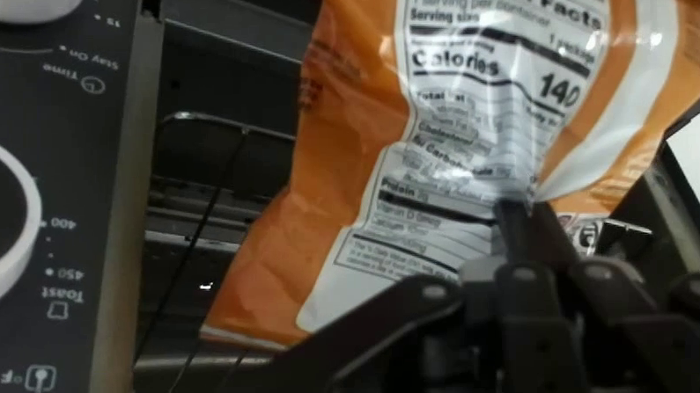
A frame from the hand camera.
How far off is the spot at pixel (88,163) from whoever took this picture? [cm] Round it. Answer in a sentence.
It's roughly 17 centimetres from the lens.

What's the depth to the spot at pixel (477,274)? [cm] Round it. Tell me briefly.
Looks like 14 centimetres.

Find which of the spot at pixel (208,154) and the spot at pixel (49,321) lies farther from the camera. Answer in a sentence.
My answer is the spot at pixel (208,154).

